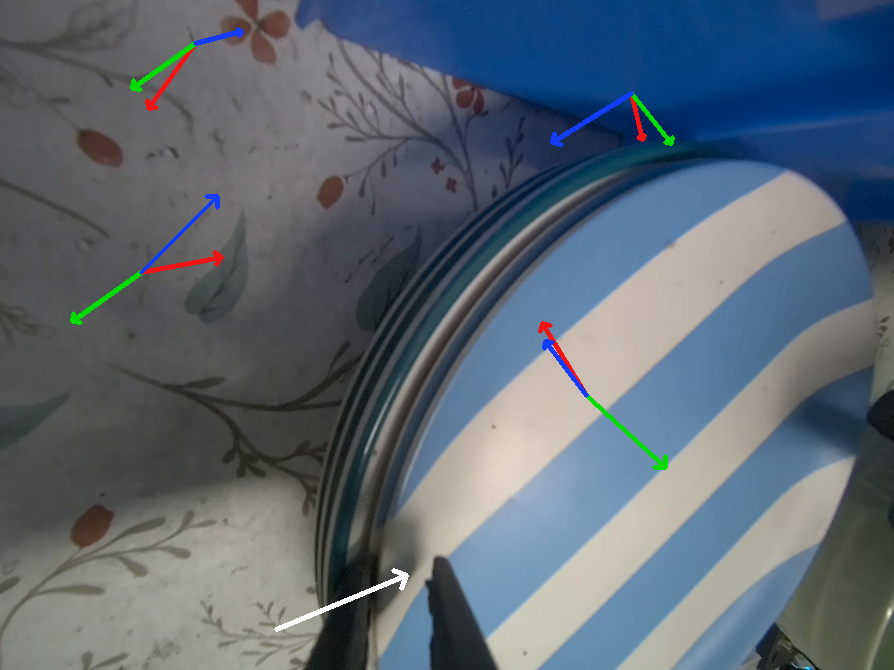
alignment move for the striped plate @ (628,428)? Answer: right by 7.1 centimeters, up by 1.5 centimeters
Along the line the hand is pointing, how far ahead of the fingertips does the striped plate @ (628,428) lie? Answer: about 3.6 centimeters
